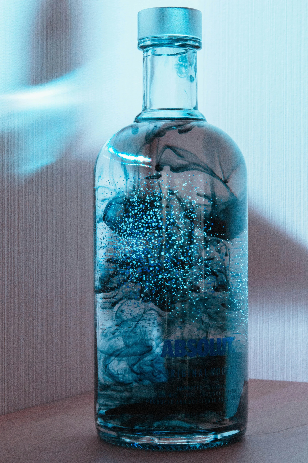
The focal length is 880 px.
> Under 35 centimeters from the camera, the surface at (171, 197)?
No
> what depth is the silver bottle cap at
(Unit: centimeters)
49.1
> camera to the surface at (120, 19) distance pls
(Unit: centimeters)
65.9
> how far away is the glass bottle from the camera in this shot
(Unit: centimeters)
47.3
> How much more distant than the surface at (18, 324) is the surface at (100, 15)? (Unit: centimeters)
9.0
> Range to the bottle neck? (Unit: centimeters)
51.1
